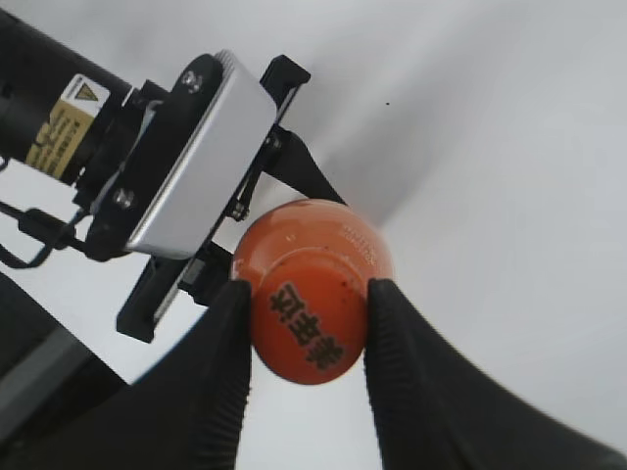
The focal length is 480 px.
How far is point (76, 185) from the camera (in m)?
0.214
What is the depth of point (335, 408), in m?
0.360
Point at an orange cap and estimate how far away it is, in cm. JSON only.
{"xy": [308, 258], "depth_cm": 11.9}
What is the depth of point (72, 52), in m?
0.210
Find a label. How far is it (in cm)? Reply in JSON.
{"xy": [83, 98], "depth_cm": 20.2}
